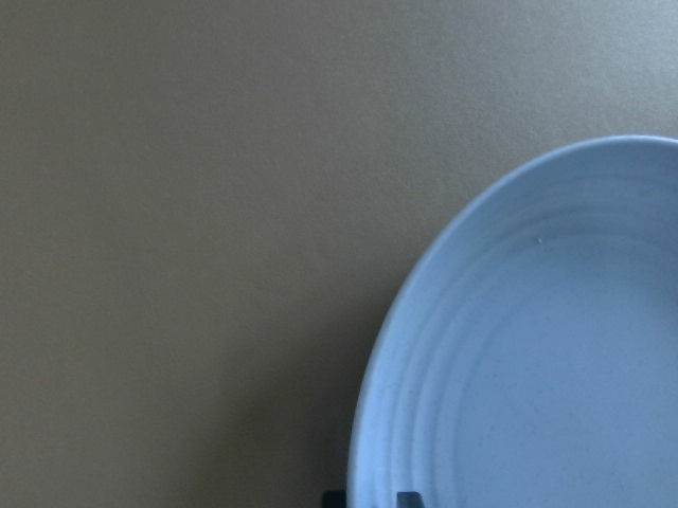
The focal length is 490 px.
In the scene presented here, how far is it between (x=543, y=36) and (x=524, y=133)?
0.140ft

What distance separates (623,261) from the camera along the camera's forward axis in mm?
189

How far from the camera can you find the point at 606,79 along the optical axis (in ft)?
0.663

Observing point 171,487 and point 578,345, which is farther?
point 578,345

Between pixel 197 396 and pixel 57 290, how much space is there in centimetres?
5.1

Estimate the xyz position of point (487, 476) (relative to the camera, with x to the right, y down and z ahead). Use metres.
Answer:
(0.051, 0.076, 0.169)

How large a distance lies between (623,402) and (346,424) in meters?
0.106

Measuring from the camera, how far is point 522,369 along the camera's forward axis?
0.176m

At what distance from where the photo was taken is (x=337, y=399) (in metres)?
0.161

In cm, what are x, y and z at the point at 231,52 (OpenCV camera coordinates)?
(-3.6, -6.8, 16.4)

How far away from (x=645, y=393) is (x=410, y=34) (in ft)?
0.529

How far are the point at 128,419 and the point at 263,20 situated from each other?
13.5cm

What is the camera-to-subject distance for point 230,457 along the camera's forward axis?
0.151 m

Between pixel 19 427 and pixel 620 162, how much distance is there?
0.206m

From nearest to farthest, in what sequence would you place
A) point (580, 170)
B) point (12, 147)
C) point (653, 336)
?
1. point (12, 147)
2. point (580, 170)
3. point (653, 336)

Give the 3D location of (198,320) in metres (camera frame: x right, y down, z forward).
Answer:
(-0.044, 0.020, 0.153)

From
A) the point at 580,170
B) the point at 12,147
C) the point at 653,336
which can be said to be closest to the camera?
the point at 12,147

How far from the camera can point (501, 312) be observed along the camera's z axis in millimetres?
176

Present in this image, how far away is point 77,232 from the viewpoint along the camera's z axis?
147mm

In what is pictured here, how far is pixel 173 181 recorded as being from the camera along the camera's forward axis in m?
0.155

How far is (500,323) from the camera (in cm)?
17.6

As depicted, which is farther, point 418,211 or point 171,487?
point 418,211

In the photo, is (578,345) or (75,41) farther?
(578,345)
